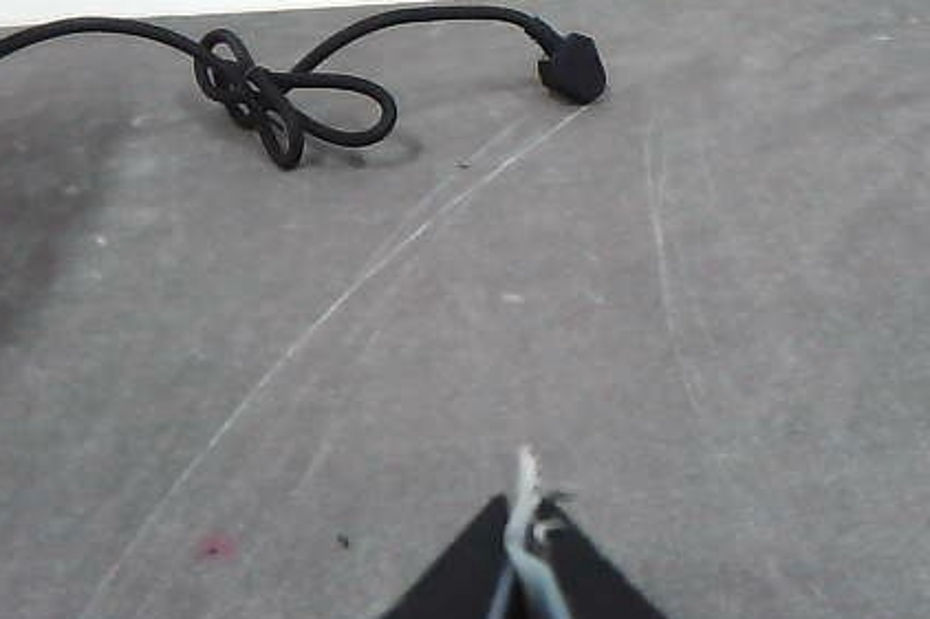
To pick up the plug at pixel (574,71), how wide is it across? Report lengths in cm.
The plug at pixel (574,71): about 3.5 centimeters.

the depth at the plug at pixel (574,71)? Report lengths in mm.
That's 549 millimeters.

